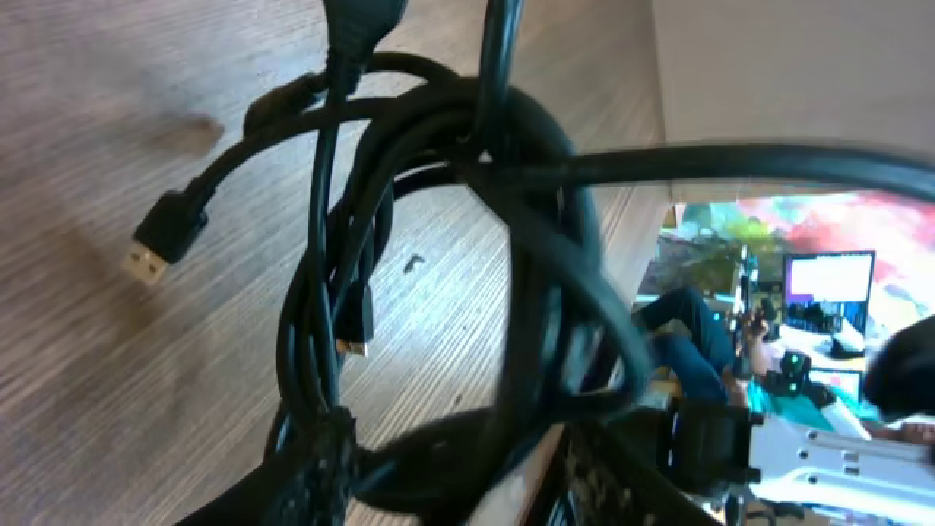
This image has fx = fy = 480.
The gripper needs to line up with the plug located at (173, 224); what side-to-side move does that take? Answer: left 0.094 m
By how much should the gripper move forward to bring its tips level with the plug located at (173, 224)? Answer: 0.070 m
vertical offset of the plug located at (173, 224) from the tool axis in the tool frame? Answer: up 0.017 m
